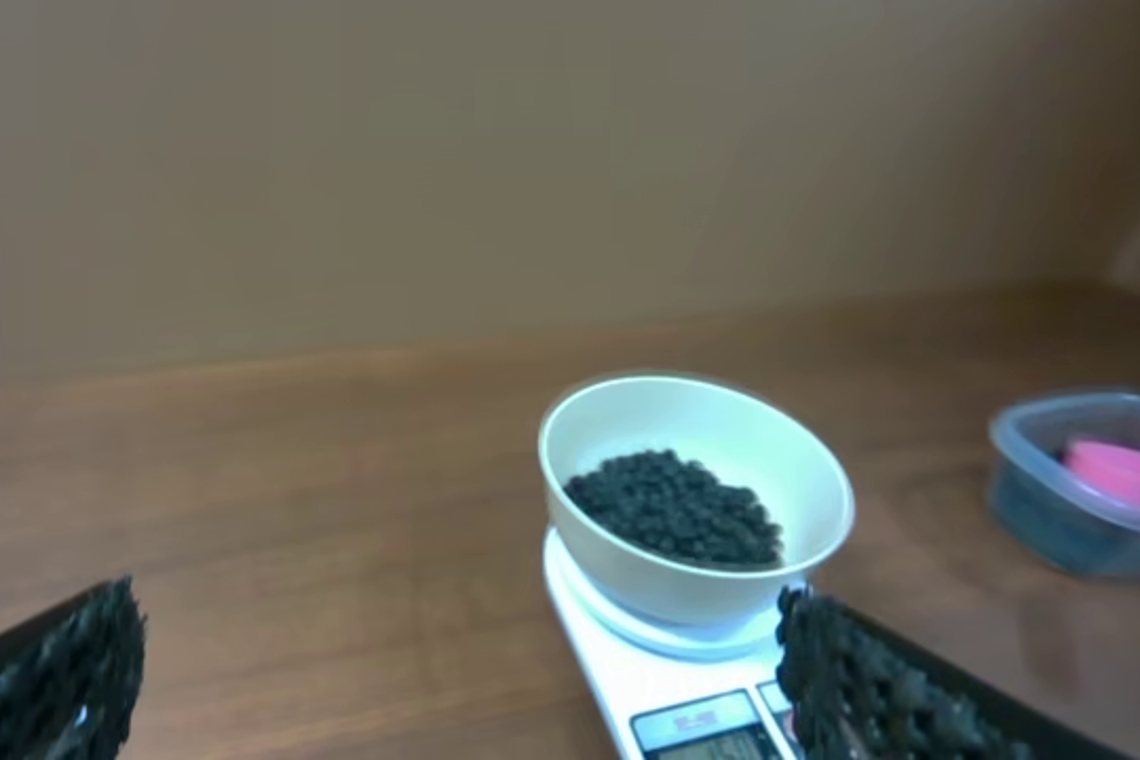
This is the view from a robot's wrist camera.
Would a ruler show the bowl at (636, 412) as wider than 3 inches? Yes
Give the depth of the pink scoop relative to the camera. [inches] 18.5
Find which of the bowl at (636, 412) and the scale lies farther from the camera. bowl
